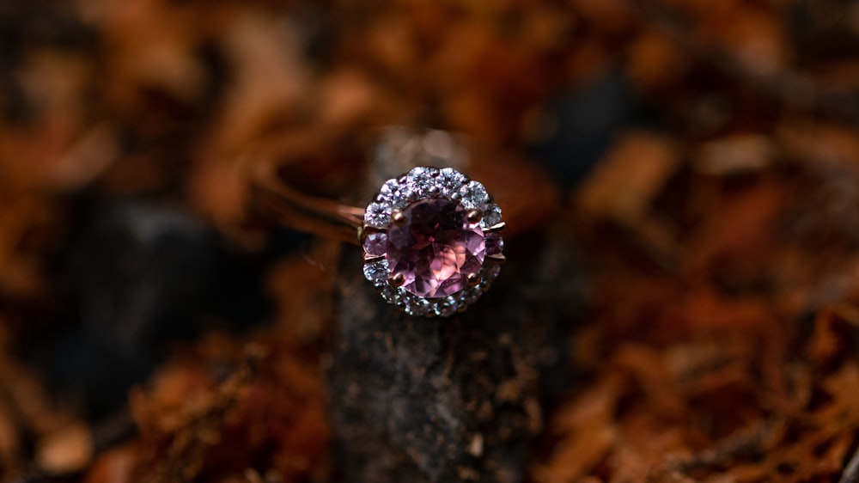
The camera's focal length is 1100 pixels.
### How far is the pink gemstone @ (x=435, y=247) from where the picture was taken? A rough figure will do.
Approximately 74mm

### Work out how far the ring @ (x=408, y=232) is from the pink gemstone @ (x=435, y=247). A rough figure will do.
Approximately 2mm

